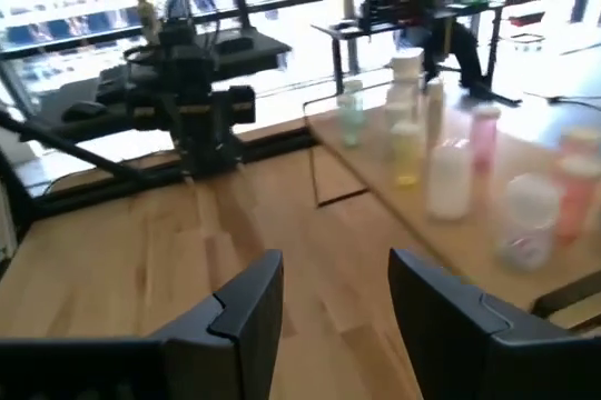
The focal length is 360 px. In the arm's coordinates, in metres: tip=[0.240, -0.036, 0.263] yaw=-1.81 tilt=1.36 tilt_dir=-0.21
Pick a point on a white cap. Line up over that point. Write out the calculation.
White cap: pixel (583, 167)
Spot straight below the gripper: below the picture
Error right in the picture ≈ 0.171 m
Error up in the picture ≈ 0.135 m
Picture right, in the arm's axes = (cos(yaw), sin(yaw)) = (cos(-1.81), sin(-1.81)) = (-0.237, -0.972)
Picture up, in the arm's axes = (-sin(yaw), cos(yaw)) = (0.972, -0.237)
Move = error right × picture right + error up × picture up = 0.171 × (-0.237, -0.972) + 0.135 × (0.972, -0.237) = (0.091, -0.198) m
Target = tip + move = (0.240, -0.036) + (0.091, -0.198) = (0.331, -0.234) m
Length of the move = √(0.091² + (-0.198)²) = 0.218 m
Already lined up (within 0.02 m)? 0.218 ≥ 0.02, so no
